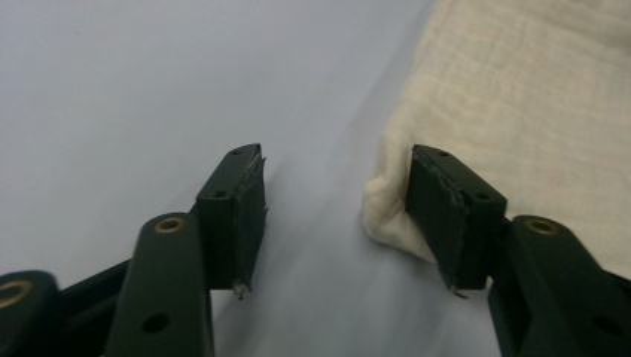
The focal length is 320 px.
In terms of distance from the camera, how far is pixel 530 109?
0.126 m

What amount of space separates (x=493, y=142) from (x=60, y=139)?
0.161 meters

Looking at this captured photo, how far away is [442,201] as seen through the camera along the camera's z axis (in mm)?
78

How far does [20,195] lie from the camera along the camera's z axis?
0.112 meters

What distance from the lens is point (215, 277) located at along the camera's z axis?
3.03 inches

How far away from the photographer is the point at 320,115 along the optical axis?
0.135 metres

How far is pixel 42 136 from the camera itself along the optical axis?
0.123m

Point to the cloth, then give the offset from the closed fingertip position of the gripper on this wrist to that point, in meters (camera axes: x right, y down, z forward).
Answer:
[514, 95], offset (0.069, -0.035, 0.017)

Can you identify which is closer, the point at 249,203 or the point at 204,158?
the point at 249,203

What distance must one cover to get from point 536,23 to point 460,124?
0.087m

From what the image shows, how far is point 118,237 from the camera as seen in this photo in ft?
0.353

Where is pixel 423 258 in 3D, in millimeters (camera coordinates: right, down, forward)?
(35, 26, 105)

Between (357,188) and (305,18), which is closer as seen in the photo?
(357,188)

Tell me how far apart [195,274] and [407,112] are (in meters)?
0.086

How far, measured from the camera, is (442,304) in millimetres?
105

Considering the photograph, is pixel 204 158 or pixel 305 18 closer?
pixel 204 158

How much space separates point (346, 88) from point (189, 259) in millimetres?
104

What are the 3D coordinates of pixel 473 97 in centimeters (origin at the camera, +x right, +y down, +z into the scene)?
(6.1, -3.1, 12.4)
